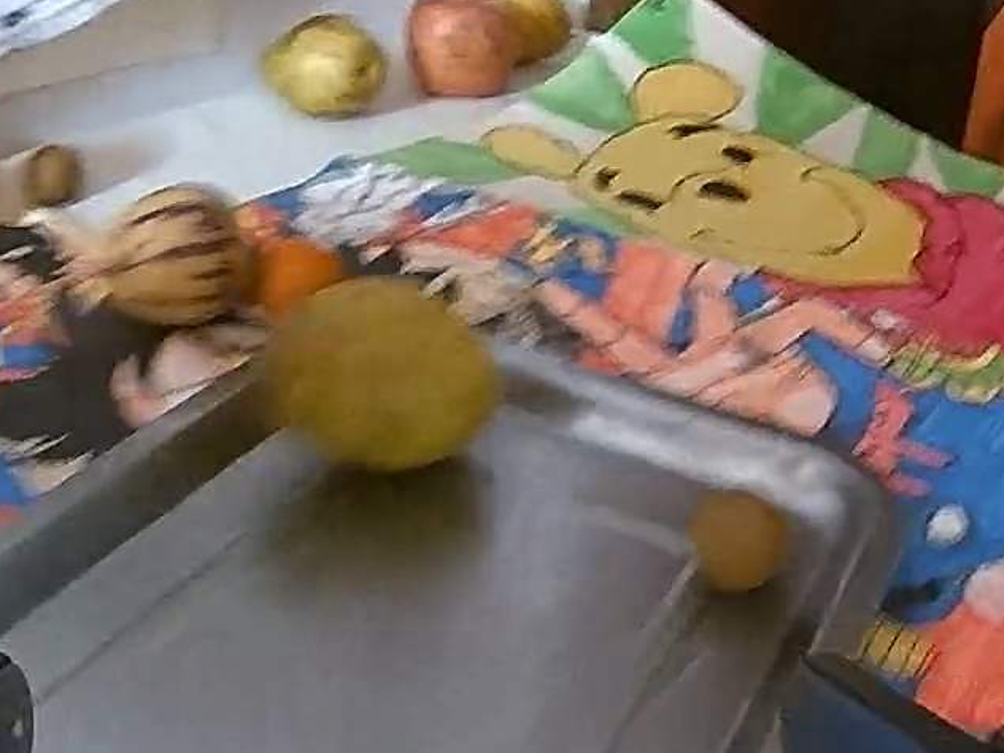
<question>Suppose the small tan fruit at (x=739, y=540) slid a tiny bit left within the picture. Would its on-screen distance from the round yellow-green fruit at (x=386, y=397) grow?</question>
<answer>No.</answer>
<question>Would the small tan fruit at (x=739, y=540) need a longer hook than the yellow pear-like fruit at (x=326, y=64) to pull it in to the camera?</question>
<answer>No.</answer>
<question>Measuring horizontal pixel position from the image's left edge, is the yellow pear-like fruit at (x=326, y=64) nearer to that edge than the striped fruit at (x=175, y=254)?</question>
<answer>No.</answer>
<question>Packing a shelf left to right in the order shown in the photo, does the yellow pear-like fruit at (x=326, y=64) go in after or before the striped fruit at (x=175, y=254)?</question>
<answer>After.</answer>
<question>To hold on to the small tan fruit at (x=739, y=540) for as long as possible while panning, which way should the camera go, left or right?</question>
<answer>Right.</answer>
